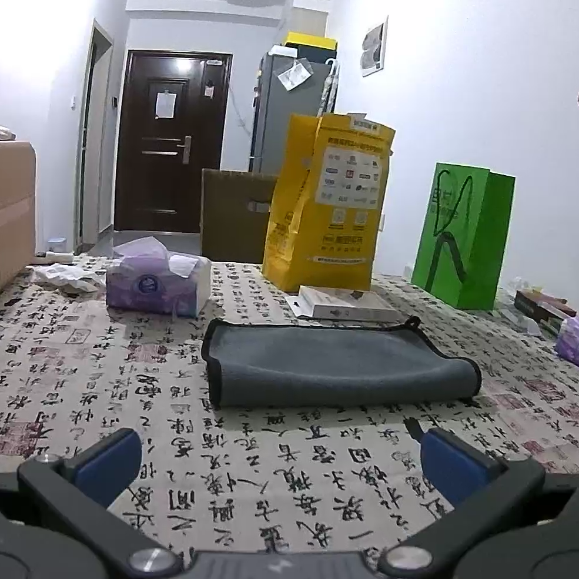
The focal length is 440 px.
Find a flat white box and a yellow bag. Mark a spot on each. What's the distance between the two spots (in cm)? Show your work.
Flat white box: pixel (344, 306), depth: about 63.2 cm
Yellow bag: pixel (326, 209), depth: about 68.2 cm
Difference in the image plane: about 15.8 cm
Depth difference = 68.2 - 63.2 = 5.0 cm
Total distance = sqrt(difference in the image plane^2 + depth difference^2) = sqrt(15.8^2 + 5.0^2) = 16.6 cm
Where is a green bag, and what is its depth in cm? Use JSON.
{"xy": [464, 238], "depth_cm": 75.4}
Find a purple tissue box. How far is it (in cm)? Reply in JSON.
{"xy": [156, 288], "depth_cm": 56.4}
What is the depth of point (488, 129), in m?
1.254
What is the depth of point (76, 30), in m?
2.400
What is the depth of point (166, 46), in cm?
399.2
